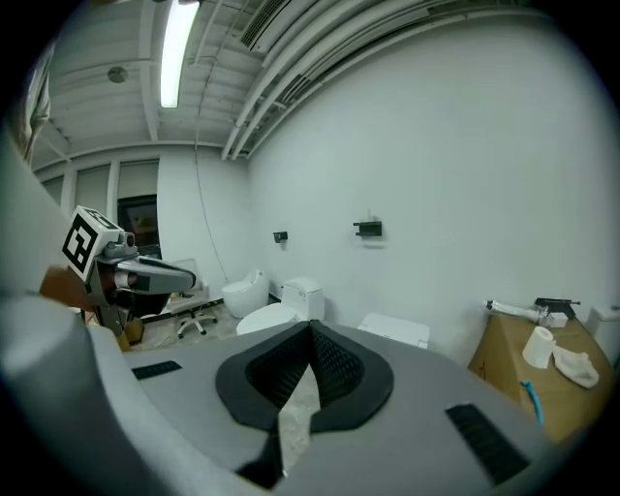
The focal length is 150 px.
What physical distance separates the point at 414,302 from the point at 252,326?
1112 mm

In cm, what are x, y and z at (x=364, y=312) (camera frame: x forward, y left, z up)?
(110.1, -42.9, -48.8)

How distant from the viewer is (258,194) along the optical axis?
213.6 centimetres

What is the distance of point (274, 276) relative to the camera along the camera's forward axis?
2128 mm

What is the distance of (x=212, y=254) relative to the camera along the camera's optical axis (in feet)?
6.82

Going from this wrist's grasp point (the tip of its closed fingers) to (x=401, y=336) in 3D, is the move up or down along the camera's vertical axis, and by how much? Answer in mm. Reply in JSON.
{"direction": "down", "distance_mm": 399}

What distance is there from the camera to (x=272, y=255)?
2060 mm

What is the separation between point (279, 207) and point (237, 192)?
1111 millimetres

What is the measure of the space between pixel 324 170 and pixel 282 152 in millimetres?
760

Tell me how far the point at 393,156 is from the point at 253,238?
7.787ft

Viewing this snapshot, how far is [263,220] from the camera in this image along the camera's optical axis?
213.2 cm

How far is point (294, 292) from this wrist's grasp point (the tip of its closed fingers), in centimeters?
117.3

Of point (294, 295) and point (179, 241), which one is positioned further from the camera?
point (179, 241)

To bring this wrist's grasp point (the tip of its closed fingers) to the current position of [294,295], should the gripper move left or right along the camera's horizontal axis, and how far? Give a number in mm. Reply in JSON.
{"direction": "left", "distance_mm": 135}

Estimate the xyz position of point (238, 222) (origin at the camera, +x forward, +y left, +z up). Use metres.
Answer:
(2.316, 1.235, 0.507)

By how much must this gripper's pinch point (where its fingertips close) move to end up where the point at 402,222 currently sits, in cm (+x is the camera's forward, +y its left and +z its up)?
(69.6, -56.1, 23.5)

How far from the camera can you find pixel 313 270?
1.48m

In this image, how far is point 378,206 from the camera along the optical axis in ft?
2.94

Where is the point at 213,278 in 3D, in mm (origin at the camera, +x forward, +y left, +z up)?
(2098, 1583, -426)

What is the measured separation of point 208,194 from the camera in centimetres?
195.1

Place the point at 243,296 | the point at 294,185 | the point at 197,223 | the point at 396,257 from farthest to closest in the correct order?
the point at 197,223 → the point at 243,296 → the point at 294,185 → the point at 396,257

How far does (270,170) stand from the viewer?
1772 mm

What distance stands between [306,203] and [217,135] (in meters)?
2.00

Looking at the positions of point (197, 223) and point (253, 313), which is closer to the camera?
point (253, 313)

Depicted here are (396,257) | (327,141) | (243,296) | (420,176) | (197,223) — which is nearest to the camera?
(420,176)

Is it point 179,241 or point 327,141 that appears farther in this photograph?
point 179,241

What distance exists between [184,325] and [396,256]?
234.0 cm
